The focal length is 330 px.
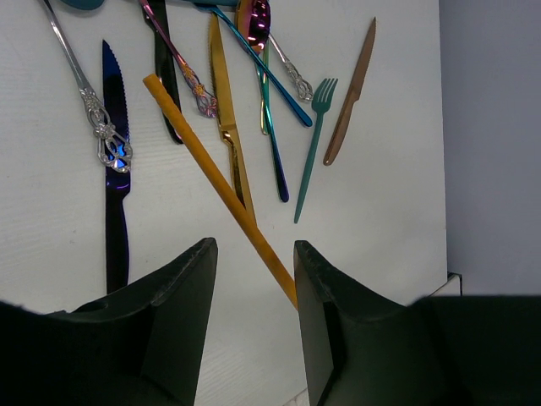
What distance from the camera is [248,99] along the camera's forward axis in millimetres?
330

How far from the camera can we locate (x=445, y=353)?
3.2 centimetres

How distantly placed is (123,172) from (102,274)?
8.3 cm

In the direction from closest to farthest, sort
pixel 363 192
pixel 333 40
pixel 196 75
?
pixel 196 75, pixel 333 40, pixel 363 192

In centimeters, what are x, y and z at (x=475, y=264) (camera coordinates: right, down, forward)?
(41.1, 11.0, 64.5)

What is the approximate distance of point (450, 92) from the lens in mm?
603

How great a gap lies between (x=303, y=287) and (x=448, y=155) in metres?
0.630

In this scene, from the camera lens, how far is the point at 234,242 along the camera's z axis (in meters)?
0.335

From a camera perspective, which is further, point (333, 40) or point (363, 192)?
point (363, 192)

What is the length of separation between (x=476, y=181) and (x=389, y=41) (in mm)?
319

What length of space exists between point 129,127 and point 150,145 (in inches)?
0.86

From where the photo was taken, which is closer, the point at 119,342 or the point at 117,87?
the point at 119,342

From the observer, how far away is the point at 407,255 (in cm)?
53.7

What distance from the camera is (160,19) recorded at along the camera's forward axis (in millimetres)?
267

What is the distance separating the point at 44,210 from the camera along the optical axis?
235mm

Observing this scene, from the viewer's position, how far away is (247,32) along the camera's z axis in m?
0.307

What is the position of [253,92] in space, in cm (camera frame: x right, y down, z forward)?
(-1.4, -11.7, 33.3)

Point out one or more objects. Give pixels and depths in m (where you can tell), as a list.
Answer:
- gold knife (226,127): 0.315 m
- teal fork (311,152): 0.384 m
- chopstick (211,169)
- copper knife (351,97): 0.418 m
- blue knife (114,194): 0.260 m
